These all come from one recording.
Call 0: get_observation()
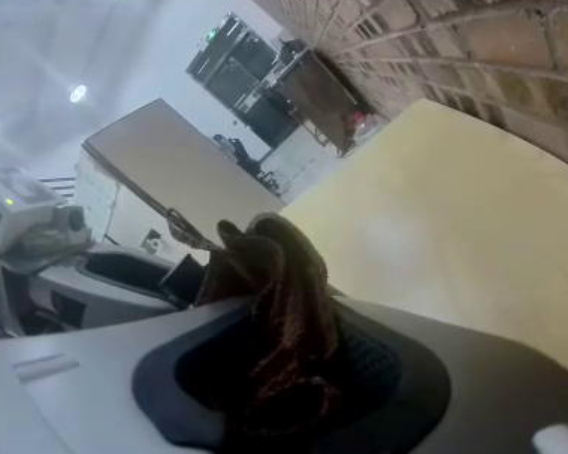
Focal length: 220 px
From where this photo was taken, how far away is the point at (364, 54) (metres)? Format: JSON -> {"result_m": 0.58}
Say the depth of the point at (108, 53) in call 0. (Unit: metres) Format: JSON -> {"result_m": 3.68}
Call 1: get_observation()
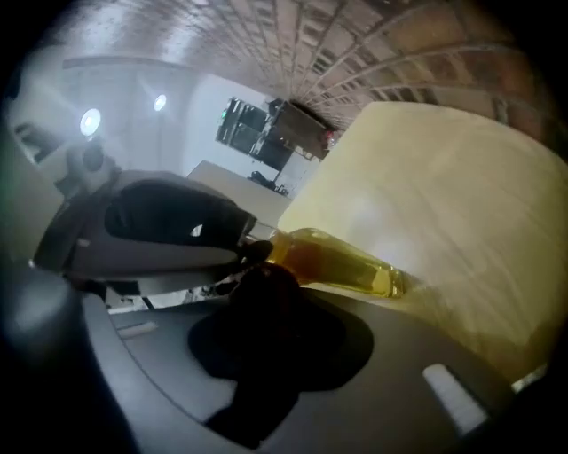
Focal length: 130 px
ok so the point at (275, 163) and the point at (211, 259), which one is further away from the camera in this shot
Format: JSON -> {"result": "point at (275, 163)"}
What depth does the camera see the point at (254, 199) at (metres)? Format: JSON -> {"result_m": 1.94}
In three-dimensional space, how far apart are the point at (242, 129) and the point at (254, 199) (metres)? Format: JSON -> {"result_m": 4.06}
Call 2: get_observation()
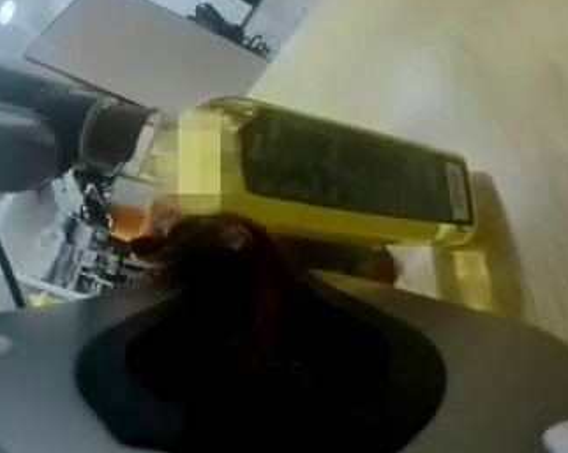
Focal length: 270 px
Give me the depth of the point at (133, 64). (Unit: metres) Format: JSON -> {"result_m": 1.28}
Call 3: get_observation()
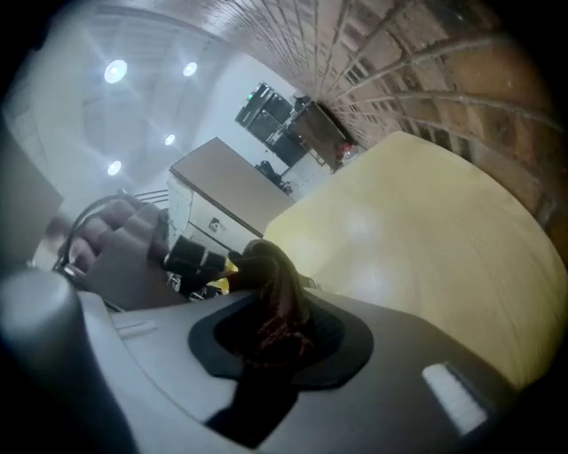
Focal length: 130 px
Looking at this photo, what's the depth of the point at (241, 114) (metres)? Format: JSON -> {"result_m": 4.08}
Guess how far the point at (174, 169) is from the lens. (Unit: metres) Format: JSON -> {"result_m": 1.25}
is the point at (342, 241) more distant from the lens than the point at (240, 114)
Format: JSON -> {"result": false}
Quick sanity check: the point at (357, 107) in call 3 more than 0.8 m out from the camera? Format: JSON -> {"result": false}
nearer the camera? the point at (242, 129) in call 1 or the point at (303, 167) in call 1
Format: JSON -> {"result": "point at (303, 167) in call 1"}
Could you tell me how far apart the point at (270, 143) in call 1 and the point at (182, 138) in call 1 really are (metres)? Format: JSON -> {"result_m": 3.57}
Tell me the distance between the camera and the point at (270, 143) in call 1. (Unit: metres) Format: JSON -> {"result_m": 4.60}
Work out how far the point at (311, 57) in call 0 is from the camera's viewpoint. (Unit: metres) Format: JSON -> {"result_m": 1.47}
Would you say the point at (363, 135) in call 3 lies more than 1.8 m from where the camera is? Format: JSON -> {"result": false}
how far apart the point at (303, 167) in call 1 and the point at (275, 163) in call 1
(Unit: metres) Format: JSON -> {"result_m": 2.12}
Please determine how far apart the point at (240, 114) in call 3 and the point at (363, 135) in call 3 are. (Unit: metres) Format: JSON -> {"result_m": 5.22}
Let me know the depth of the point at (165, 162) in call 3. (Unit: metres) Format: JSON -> {"result_m": 4.05}
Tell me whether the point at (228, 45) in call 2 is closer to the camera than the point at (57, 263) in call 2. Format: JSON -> {"result": true}
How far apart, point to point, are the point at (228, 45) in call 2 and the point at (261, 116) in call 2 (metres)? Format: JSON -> {"result_m": 2.10}
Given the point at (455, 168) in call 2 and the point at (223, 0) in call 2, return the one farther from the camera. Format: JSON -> {"result": "point at (223, 0) in call 2"}
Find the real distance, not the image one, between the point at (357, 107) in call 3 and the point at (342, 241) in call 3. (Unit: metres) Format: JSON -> {"result_m": 0.66}
